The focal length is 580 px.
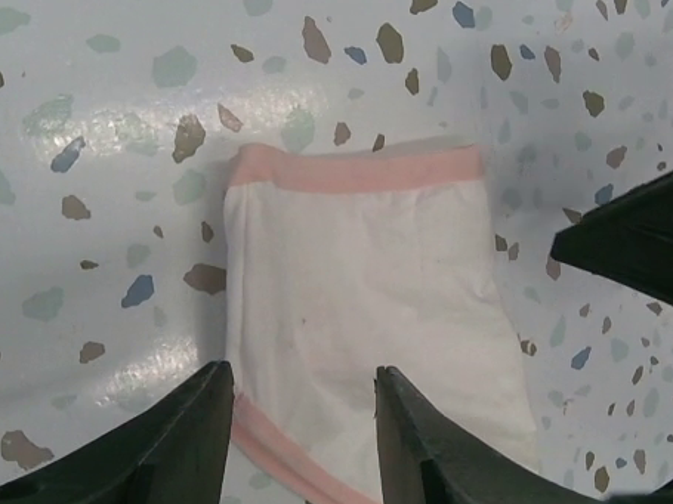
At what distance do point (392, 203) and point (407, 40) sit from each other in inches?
3.26

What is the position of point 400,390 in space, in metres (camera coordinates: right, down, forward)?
(0.013, 0.029, 0.119)

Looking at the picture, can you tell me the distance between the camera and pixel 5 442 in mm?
209

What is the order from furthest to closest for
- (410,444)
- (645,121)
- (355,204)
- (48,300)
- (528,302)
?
1. (645,121)
2. (528,302)
3. (355,204)
4. (48,300)
5. (410,444)

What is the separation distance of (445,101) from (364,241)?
0.302ft

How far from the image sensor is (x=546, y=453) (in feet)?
1.139

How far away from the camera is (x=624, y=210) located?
0.766ft

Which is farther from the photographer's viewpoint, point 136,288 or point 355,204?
point 355,204

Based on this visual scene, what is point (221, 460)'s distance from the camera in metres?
0.127

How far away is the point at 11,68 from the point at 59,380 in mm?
115

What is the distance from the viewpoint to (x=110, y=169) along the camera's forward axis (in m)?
0.223

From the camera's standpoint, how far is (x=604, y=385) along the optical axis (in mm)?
371

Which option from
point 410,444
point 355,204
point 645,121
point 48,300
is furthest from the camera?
point 645,121

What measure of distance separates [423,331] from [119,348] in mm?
137

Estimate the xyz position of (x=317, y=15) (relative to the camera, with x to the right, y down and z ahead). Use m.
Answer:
(-0.009, -0.106, 0.262)

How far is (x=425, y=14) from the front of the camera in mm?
290

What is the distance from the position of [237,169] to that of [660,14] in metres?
0.314

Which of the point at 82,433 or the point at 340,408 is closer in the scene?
the point at 82,433

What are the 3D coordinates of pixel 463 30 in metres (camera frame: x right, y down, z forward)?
(0.066, -0.114, 0.302)

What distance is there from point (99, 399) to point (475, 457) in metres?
0.182

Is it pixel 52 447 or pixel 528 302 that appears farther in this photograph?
pixel 528 302

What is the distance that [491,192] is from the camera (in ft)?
1.036

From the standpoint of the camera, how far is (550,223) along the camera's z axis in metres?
0.340
